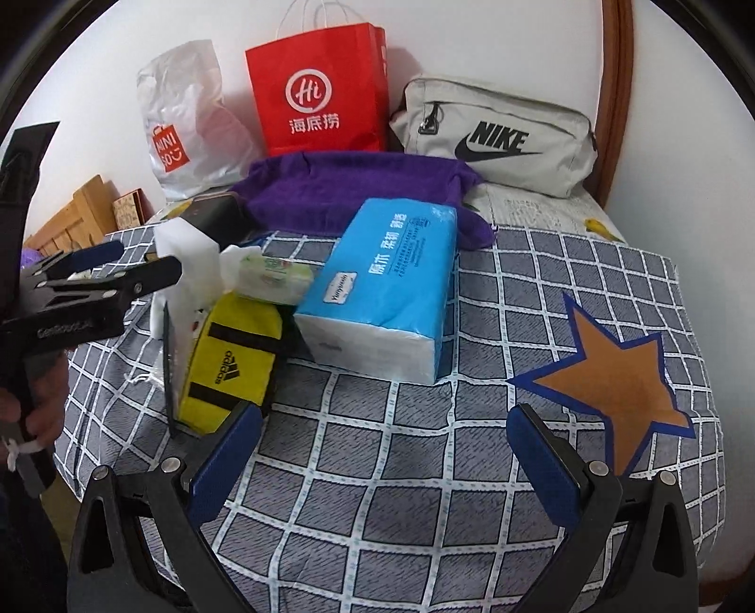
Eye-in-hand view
**Before I do anything, I need to know how wide the blue tissue pack is.
A. 0.145m B. 0.029m C. 0.049m D. 0.085m**
D. 0.085m

**Which one's further back, the purple cloth seen at [315, 194] or the yellow fabric pouch?
A. the yellow fabric pouch B. the purple cloth**
B. the purple cloth

